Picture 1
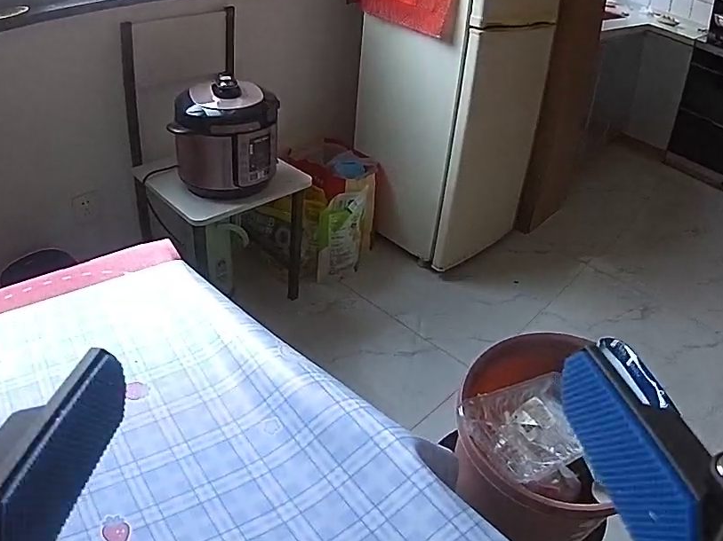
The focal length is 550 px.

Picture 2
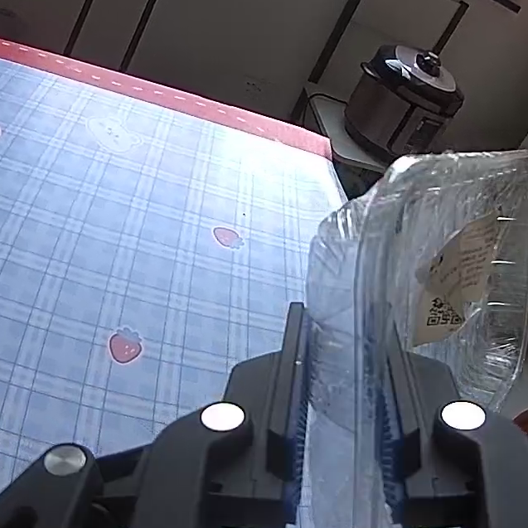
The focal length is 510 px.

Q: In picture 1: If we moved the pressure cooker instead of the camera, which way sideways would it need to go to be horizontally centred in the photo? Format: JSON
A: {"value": "right"}
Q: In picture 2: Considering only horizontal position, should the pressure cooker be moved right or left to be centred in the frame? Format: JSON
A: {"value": "left"}
